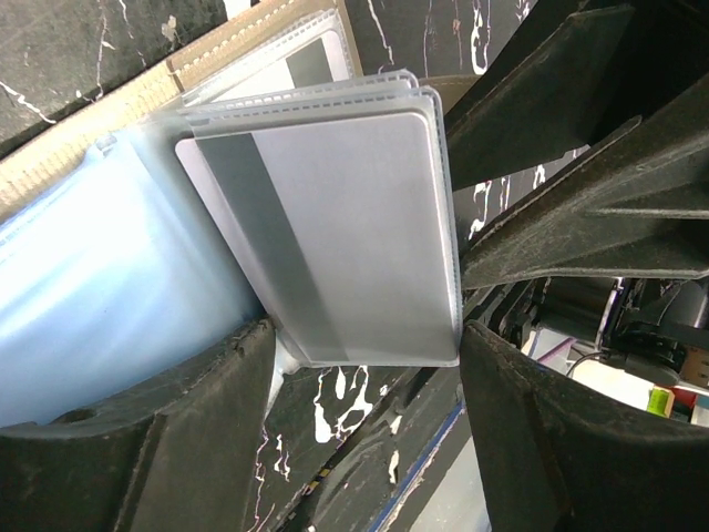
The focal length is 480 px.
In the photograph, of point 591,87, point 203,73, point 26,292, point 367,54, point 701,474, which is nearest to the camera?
point 701,474

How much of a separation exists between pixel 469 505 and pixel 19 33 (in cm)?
50.8

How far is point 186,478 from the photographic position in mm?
81

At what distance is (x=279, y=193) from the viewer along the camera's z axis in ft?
0.360

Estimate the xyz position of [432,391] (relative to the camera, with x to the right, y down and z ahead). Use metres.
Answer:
(0.051, 0.082, 0.309)

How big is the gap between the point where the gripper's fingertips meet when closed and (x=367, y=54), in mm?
91

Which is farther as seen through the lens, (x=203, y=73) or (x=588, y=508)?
(x=203, y=73)

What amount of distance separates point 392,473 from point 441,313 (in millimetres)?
202

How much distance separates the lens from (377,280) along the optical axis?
0.124 metres

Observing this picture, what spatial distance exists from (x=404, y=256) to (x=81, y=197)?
2.74 inches

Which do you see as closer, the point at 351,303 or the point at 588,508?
the point at 588,508

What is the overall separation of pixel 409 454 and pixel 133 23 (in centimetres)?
28.0

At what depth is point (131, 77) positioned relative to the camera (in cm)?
10.3

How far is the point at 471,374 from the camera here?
5.02 inches

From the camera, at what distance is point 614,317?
0.381 metres

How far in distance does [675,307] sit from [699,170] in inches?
11.00

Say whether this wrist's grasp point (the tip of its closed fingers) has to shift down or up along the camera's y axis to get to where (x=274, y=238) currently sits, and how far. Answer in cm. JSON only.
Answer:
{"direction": "up", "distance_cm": 2.6}

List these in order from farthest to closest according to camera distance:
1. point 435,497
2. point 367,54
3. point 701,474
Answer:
point 435,497
point 367,54
point 701,474

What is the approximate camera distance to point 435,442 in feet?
1.097

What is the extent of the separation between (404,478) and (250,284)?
226 millimetres

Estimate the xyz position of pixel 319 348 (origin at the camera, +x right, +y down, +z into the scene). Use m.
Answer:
(-0.011, 0.026, 0.152)

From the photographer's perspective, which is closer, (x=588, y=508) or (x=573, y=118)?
(x=588, y=508)

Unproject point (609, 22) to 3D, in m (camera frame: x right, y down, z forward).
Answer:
(0.068, -0.065, 0.124)

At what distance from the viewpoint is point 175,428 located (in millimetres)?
76

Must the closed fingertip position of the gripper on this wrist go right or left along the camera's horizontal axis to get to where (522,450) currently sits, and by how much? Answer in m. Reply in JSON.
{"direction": "right", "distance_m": 0.027}

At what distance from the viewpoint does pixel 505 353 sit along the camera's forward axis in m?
0.109

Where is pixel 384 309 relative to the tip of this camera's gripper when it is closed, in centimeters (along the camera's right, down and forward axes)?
(0.5, -0.7, -1.8)
